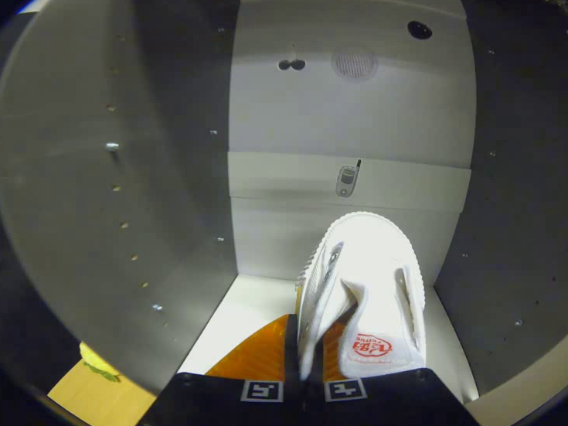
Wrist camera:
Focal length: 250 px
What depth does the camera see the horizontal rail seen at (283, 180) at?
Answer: Around 0.338 m
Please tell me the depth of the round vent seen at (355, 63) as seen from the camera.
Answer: Around 0.263 m
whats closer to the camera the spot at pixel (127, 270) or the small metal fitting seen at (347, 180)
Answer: The spot at pixel (127, 270)
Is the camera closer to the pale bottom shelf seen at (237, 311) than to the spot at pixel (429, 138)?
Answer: No
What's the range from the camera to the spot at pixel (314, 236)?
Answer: Around 0.365 m
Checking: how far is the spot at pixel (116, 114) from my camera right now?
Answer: Around 0.142 m
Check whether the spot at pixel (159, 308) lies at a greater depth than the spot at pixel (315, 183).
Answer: No
